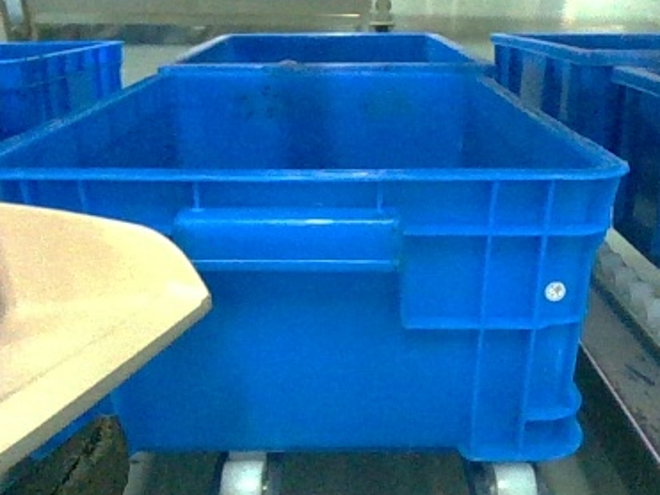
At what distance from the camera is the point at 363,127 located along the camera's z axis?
2.495 feet

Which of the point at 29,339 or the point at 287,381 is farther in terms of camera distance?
the point at 287,381

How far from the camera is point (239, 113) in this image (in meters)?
0.760

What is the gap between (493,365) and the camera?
354mm

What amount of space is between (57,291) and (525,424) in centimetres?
23.6

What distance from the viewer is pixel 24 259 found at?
314 mm

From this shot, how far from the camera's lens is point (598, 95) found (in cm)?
79.2

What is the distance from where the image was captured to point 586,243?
0.330m

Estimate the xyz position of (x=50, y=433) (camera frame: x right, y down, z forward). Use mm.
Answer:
(-90, 60, 227)

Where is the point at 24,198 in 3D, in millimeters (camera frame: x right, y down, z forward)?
(-138, -22, 323)

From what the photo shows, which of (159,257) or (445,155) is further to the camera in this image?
(445,155)

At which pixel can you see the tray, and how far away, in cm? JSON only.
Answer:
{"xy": [34, 321], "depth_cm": 30.9}

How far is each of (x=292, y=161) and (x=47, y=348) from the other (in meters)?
0.513

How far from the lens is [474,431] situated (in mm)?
365

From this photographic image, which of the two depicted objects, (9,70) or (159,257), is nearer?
(159,257)

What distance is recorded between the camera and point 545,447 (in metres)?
0.367

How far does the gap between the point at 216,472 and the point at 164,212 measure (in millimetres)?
168

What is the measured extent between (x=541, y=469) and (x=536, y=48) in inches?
25.65
